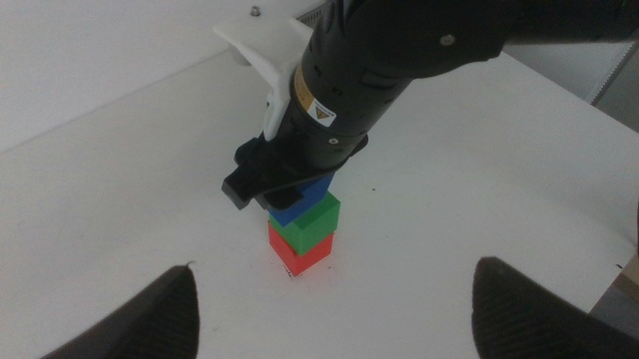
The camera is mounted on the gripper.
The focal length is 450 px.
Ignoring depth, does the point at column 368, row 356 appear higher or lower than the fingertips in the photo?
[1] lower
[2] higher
[1] lower
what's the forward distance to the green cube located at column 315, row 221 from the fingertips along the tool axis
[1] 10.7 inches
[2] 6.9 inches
[1] 10.7 inches
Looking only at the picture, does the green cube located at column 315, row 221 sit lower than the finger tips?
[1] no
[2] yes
[1] no
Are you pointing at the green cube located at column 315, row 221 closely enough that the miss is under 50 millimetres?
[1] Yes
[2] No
[2] No
